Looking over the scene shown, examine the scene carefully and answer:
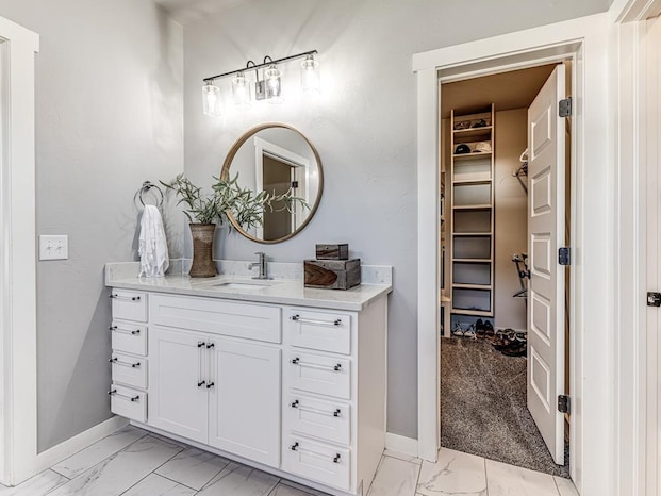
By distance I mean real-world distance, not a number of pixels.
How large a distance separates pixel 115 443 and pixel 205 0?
271cm

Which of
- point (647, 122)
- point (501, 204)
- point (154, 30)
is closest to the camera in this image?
point (647, 122)

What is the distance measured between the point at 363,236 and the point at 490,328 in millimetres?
2734

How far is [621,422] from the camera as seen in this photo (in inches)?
54.1

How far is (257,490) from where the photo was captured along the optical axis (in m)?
1.55

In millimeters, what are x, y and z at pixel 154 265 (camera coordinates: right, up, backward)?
(-1112, -111, -2177)

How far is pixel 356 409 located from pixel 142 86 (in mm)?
2262

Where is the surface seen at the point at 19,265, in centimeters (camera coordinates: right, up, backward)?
(-144, -8, -159)

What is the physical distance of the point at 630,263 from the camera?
1340 mm

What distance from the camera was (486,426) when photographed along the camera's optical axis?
2067mm

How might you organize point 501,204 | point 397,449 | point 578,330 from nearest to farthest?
point 578,330 → point 397,449 → point 501,204

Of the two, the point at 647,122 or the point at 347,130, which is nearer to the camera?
the point at 647,122

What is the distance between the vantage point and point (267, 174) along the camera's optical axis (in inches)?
87.6

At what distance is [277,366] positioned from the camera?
4.95ft

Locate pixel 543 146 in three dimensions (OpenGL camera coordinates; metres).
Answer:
(1.16, 0.55, -1.89)

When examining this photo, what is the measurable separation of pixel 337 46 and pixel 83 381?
2339mm

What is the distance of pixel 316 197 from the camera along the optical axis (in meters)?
2.02

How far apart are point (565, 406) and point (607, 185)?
1.04 m

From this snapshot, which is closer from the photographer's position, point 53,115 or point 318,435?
point 318,435

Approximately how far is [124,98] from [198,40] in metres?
0.70

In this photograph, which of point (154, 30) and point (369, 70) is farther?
point (154, 30)

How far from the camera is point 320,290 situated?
1705 mm

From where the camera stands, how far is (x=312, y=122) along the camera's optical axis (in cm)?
205
